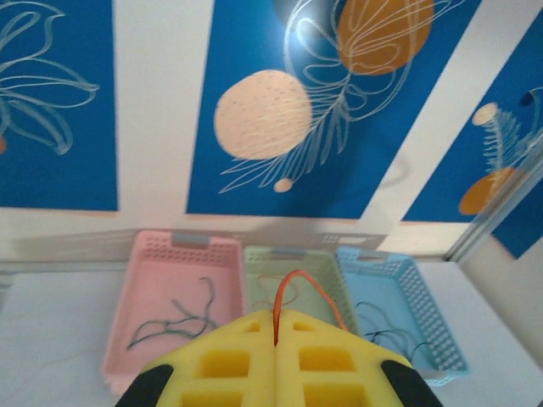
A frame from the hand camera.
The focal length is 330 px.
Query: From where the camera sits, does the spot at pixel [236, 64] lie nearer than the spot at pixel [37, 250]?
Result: yep
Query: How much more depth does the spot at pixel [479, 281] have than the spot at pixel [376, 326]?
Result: Approximately 22.0 centimeters.
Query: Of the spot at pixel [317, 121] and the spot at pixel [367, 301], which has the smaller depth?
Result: the spot at pixel [317, 121]
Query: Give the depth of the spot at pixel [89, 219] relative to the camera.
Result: It's about 62.9 centimeters away.
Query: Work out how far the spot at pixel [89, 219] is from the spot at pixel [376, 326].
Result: approx 63.4 centimeters
